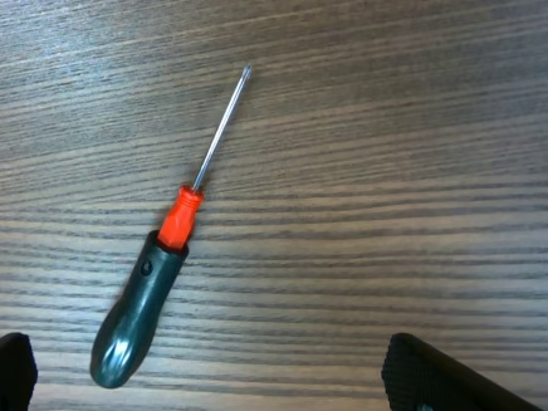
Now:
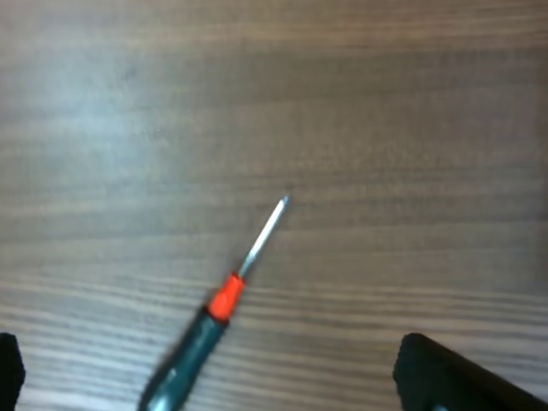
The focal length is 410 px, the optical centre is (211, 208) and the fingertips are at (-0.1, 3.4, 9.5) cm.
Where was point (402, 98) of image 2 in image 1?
out of view
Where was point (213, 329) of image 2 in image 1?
[167, 262]
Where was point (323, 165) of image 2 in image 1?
[297, 18]
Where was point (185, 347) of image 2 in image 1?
[136, 287]
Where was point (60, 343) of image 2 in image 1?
out of view
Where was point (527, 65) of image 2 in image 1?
out of view
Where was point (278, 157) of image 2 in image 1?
[231, 15]
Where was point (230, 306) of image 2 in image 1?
[185, 230]
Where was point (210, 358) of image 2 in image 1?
[172, 294]
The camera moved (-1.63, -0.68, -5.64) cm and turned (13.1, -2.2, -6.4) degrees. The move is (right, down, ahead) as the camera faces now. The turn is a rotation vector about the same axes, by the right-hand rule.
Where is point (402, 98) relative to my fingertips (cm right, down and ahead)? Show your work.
In image 1: out of view, so can't triangulate
Depth ≈ 19.9 cm
Right of the camera = (x − centre x) × depth / focal length = (402 − 211) × 19.9 / 410 = 9.3 cm
Down from the camera = (y − centre y) × depth / focal length = (98 − 208) × 19.9 / 410 = -5.3 cm
Offset = (right, down, depth) − fingertips = (9.3, -5.3, 19.9) − (-0.1, 3.4, 9.5) = (9.4, -8.7, 10.4) cm
If I closed now, would that point be between the fingertips? no
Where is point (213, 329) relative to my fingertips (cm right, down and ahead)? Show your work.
In image 1: (167, 262)
Lens distortion: small
Without the rotation = (167, 262) rotated by (-13.1, 2.2, 6.4) degrees = (169, 357)
Disparity in x = 169 − 213 = -44 px
Pixels from centre = 169 − 211 = -42 px
Depth = (focal length × move right − pixels from centre × move ahead) / disparity = (410 × (-1.63) − (-42) × (-5.64)) / (-44) = (-668.3 − 236.88) / (-44) = -905.18 / (-44) = 20.6 cm
Right of the camera = (x − centre x) × depth / focal length = (213 − 211) × 20.6 / 410 = 0.1 cm
Down from the camera = (y − centre y) × depth / focal length = (329 − 208) × 20.6 / 410 = 6.1 cm
Offset = (right, down, depth) − fingertips = (0.1, 6.1, 20.6) − (-0.1, 3.4, 9.5) = (0.2, 2.7, 11.1) cm
If I closed now, would that point be between the fingertips? no
